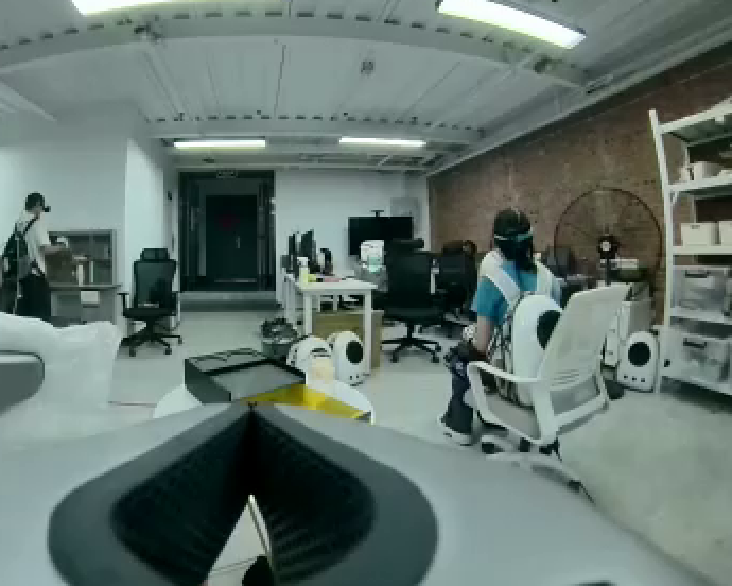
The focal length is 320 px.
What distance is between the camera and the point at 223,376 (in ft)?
2.266

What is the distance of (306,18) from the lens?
1.874 meters

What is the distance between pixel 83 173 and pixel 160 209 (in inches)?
53.66

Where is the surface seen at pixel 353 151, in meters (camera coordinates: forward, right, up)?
(4.568, -0.113, 2.092)

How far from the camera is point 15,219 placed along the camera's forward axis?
2.081 m

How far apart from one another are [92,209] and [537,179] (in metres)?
5.087

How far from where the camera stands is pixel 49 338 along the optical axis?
0.129 m

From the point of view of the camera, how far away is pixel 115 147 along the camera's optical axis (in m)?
2.443

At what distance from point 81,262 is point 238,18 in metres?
2.754

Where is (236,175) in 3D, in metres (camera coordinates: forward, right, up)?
(4.384, -1.913, 1.811)

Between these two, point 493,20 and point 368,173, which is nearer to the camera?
point 493,20

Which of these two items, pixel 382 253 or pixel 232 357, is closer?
pixel 232 357

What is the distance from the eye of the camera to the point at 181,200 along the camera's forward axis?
13.599ft

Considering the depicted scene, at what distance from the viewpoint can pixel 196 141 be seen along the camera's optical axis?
331.1cm

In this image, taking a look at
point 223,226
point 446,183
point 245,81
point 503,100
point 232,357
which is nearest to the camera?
point 232,357

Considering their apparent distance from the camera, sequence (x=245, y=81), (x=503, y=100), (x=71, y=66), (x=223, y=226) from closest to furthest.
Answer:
(x=71, y=66), (x=245, y=81), (x=503, y=100), (x=223, y=226)

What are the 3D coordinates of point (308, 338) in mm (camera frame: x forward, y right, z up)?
(2256, -393, -327)

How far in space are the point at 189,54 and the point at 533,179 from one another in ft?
13.052

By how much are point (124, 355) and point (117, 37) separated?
9.187 ft

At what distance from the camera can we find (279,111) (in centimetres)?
348.9

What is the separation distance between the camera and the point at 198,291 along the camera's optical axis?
4398 millimetres

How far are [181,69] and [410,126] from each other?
3.101 m

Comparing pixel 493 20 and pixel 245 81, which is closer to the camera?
pixel 493 20
